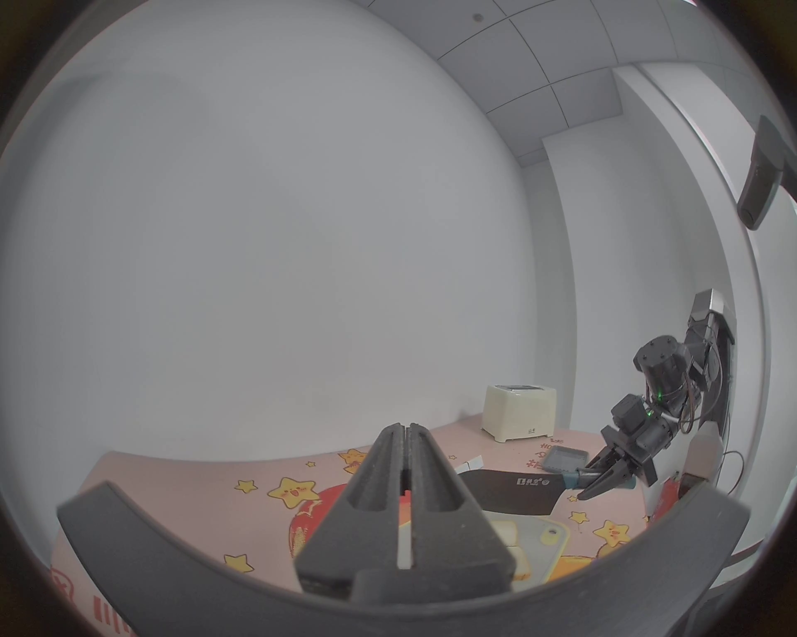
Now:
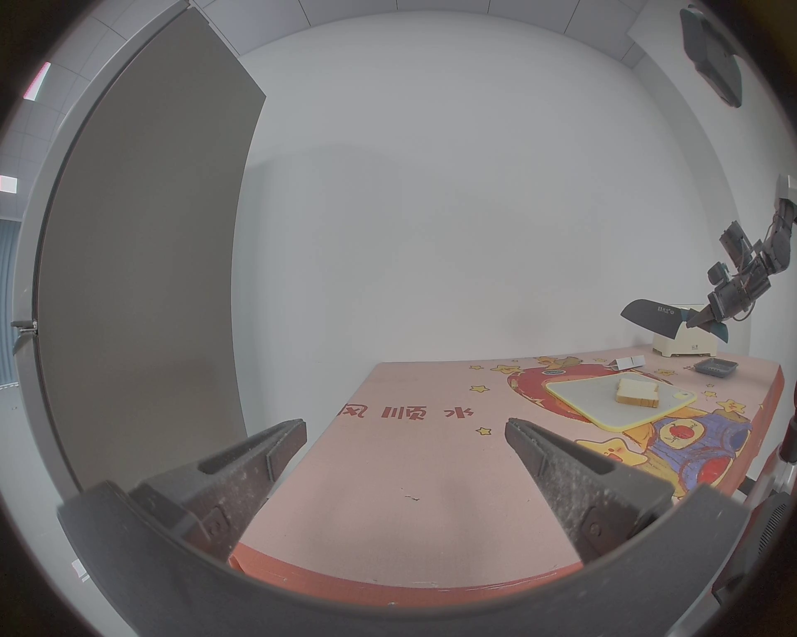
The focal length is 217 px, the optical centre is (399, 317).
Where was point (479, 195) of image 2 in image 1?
[416, 253]
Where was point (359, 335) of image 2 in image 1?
[239, 430]
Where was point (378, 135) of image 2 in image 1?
[306, 160]
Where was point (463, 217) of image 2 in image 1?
[393, 278]
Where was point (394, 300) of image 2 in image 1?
[289, 387]
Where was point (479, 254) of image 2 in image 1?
[409, 329]
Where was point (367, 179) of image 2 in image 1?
[277, 212]
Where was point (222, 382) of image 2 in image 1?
out of view
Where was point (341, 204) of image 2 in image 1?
[235, 240]
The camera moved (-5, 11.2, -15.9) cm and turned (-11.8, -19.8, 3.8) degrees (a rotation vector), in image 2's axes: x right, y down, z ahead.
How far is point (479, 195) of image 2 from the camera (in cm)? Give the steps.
Match in image 1: (416, 253)
Lens distortion: too large to triangulate
Depth ≈ 61.7 cm
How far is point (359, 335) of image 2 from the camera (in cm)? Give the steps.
Match in image 1: (239, 430)
Lens distortion: too large to triangulate
Depth ≈ 64.8 cm
